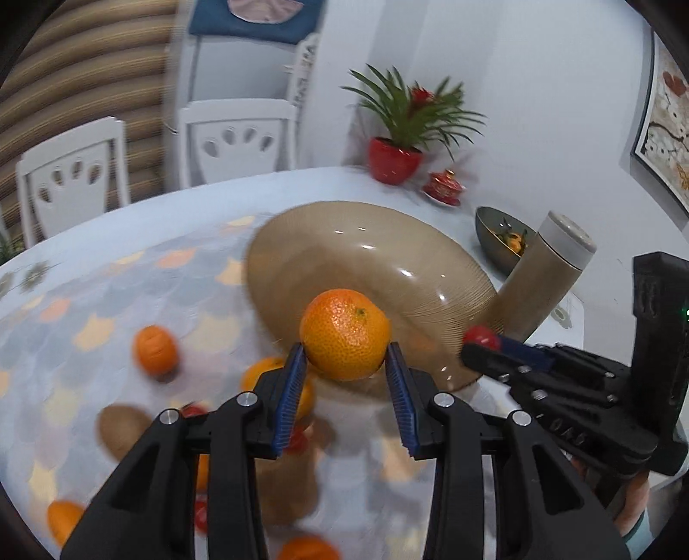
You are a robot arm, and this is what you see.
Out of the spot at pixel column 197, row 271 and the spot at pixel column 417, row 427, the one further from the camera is the spot at pixel column 197, row 271.
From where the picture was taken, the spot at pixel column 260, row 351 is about 23.4 centimetres away.
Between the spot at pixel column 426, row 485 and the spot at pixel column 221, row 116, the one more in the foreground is the spot at pixel column 426, row 485.
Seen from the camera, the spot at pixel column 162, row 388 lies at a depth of 17.8 centimetres.
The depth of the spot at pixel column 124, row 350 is 18.6 centimetres.
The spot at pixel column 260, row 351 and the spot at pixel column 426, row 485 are 19.3 centimetres apart.
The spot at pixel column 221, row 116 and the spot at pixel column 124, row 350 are 65.2 centimetres apart.
